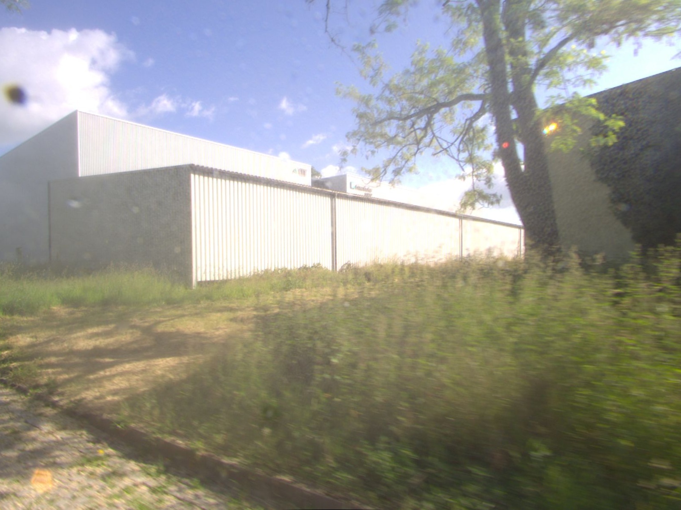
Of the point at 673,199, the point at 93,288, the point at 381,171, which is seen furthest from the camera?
the point at 381,171

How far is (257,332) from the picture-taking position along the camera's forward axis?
7.56 m

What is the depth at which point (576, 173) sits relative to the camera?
10.0 meters

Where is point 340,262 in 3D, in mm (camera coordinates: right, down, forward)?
(-4, 333, 20598)

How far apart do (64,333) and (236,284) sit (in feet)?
19.1

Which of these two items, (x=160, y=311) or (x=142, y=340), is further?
(x=160, y=311)

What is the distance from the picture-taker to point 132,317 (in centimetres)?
865

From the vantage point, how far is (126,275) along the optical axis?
12.7 metres

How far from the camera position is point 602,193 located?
9727mm

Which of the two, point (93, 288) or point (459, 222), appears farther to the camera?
point (459, 222)

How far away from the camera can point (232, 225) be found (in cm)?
1559

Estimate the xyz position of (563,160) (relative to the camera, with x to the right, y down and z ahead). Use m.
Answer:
(5.36, -2.17, 10.21)

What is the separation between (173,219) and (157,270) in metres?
2.69

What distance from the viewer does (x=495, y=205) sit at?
13.1 metres

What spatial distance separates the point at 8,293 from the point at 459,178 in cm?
1300

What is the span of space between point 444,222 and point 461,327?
26734 millimetres

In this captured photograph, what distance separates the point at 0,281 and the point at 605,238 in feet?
51.2

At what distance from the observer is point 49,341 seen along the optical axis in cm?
707

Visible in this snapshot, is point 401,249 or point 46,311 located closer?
point 46,311

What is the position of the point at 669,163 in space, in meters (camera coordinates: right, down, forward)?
(6.86, -1.83, 8.91)

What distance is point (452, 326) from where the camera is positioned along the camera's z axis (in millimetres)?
3941

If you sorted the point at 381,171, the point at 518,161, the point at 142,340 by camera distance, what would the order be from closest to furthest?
the point at 142,340 → the point at 518,161 → the point at 381,171

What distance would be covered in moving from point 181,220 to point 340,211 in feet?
26.8
